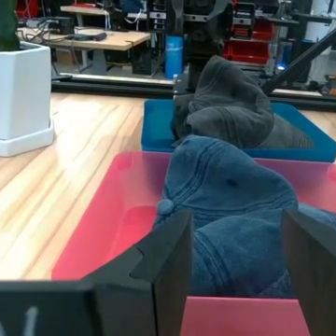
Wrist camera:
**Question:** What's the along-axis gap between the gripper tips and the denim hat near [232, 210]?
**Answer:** 0.13 m.

